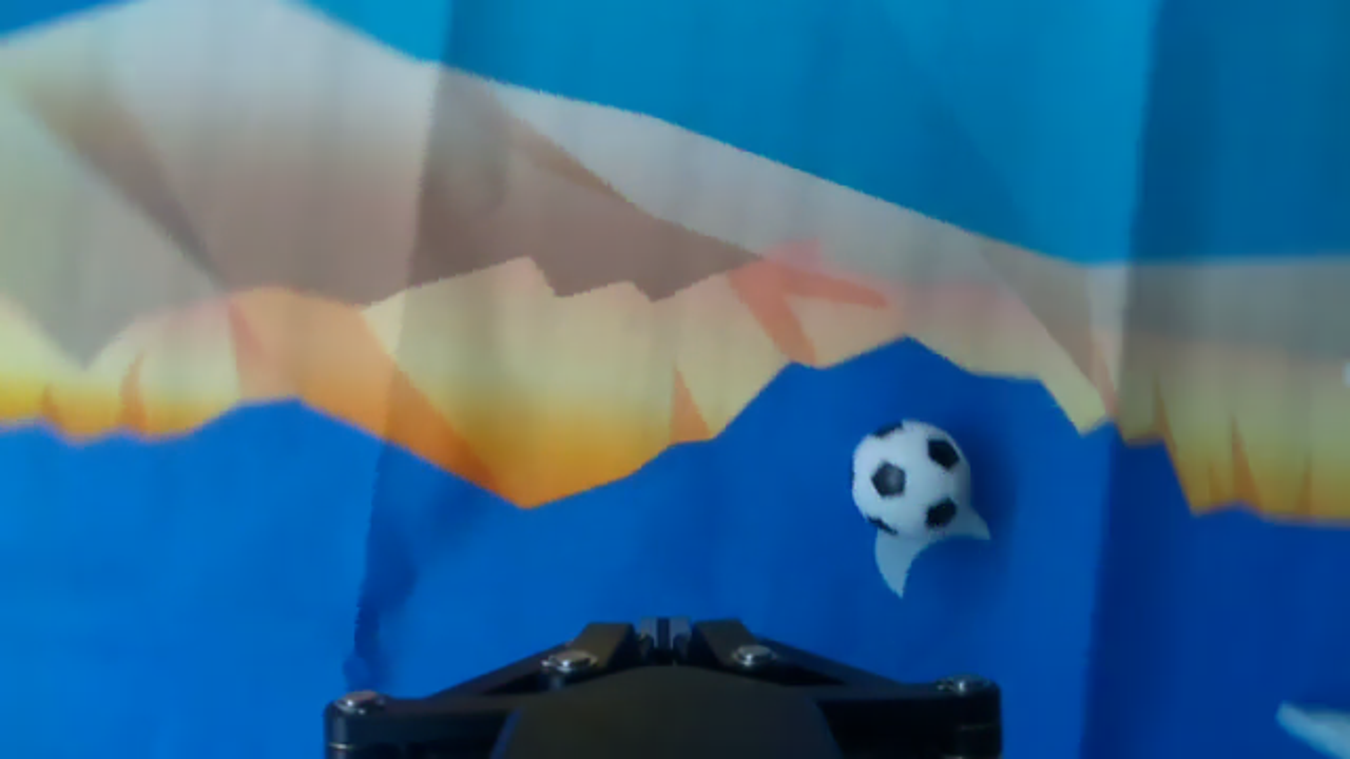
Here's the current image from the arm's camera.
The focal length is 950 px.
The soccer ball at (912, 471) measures 3.3 cm across.
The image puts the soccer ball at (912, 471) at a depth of 27.1 cm.
